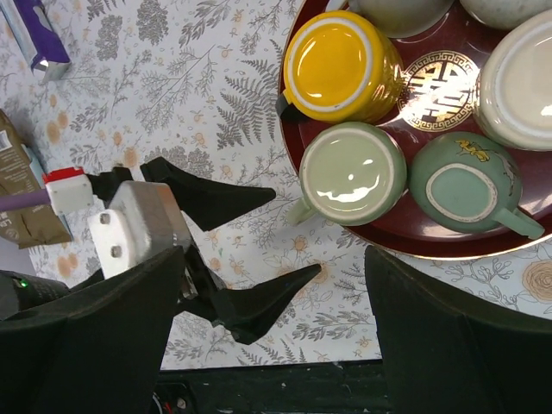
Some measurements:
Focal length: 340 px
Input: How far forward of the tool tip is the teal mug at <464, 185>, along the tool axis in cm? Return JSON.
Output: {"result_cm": 9.8}
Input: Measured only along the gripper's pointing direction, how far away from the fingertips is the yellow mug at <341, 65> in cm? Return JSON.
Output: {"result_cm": 16.9}
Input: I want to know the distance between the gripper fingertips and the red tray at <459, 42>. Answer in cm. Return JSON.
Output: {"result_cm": 26.9}
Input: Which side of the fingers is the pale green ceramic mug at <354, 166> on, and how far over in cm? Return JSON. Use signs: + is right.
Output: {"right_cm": 6.1}
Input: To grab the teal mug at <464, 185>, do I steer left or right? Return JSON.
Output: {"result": "right"}
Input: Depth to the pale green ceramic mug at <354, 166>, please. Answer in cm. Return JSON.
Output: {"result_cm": 26.1}
